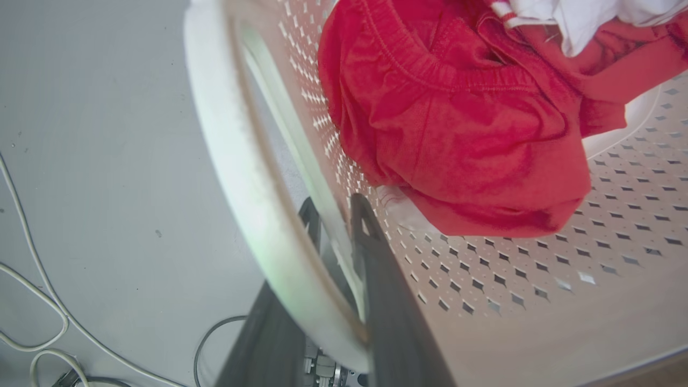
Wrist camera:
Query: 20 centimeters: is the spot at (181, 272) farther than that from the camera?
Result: Yes
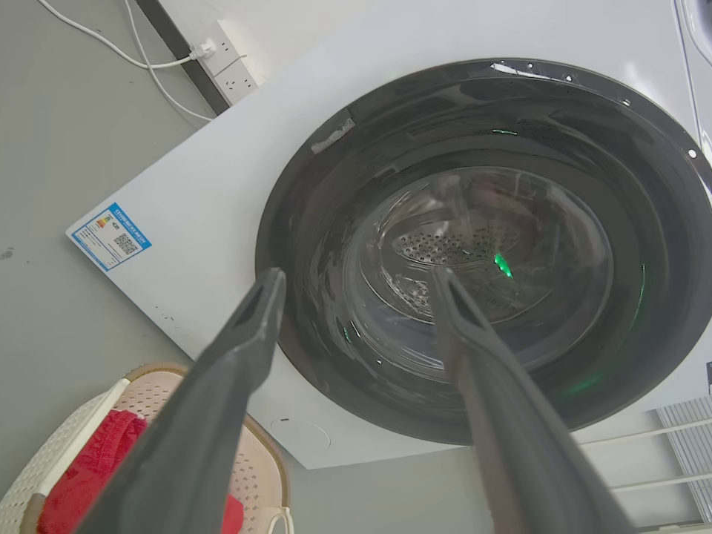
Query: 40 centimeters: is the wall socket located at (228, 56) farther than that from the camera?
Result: Yes
